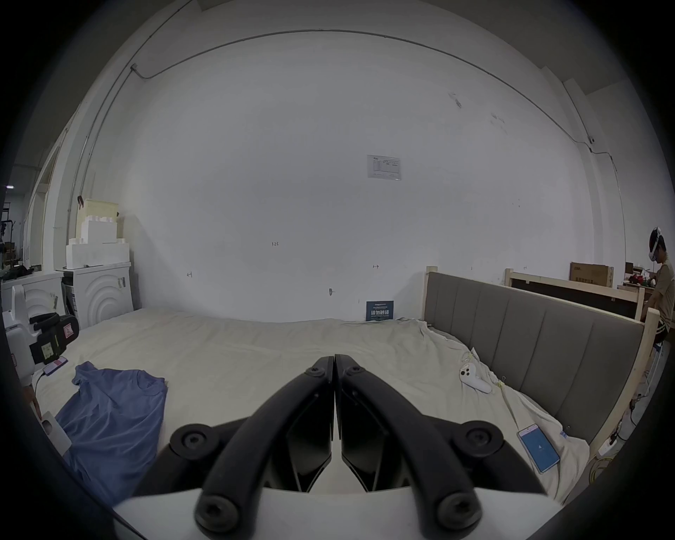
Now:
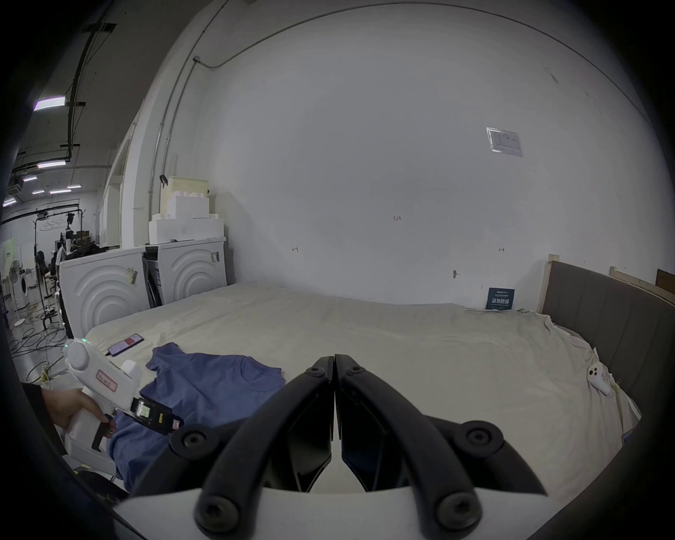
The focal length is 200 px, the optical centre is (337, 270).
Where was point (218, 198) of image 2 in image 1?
[126, 221]
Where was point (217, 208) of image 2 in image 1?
[124, 231]
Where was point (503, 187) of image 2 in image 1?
[378, 210]
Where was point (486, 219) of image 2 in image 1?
[359, 240]
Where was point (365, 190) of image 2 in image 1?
[248, 218]
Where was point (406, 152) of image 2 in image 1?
[287, 182]
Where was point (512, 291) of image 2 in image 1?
[390, 303]
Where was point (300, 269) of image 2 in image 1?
[194, 293]
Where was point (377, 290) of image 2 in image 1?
[262, 310]
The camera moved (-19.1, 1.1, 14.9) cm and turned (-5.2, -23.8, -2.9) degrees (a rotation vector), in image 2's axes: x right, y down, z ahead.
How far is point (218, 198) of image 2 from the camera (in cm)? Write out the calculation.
In image 1: (126, 221)
Lens distortion: too large to triangulate
Depth by eye ≈ 149.4 cm
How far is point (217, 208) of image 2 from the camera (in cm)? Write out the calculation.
In image 1: (124, 231)
Lens distortion: too large to triangulate
Depth by eye ≈ 151.0 cm
